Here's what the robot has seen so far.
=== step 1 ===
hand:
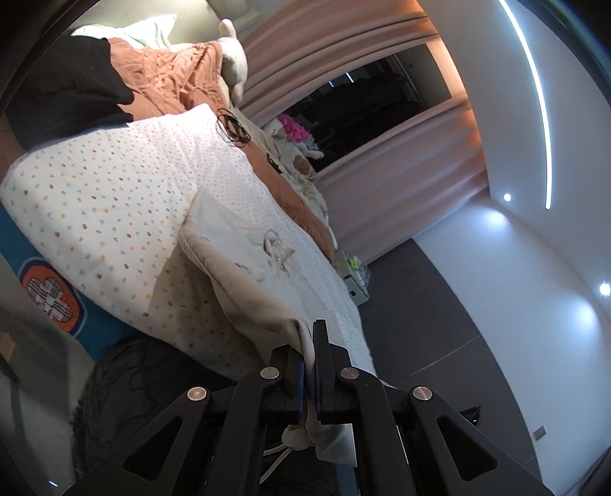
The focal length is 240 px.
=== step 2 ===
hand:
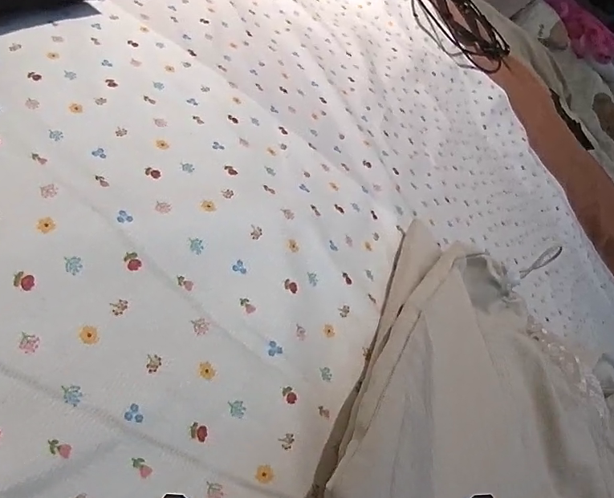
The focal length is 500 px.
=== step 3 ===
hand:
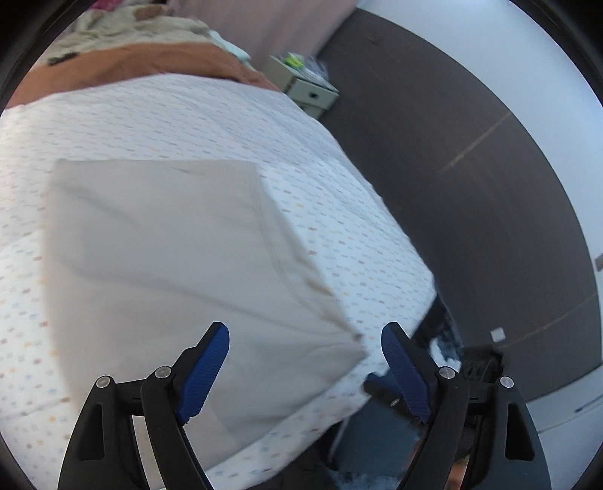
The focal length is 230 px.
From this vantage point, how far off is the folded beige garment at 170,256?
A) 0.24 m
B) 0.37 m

A)

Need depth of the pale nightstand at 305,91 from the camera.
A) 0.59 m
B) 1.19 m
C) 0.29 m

B)

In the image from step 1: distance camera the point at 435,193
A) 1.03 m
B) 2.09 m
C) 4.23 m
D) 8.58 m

B)

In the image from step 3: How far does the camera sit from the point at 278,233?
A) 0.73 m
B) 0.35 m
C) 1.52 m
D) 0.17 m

B)

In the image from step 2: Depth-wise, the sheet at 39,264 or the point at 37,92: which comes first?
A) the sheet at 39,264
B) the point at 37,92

A)

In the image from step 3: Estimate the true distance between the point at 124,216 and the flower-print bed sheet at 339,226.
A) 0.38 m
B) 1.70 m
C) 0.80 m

A)

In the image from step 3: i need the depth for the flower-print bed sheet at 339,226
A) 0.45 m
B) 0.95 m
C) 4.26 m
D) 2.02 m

A)

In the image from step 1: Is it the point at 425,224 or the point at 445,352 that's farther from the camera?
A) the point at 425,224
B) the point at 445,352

A)

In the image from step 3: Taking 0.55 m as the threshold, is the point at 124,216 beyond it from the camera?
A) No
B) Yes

A)

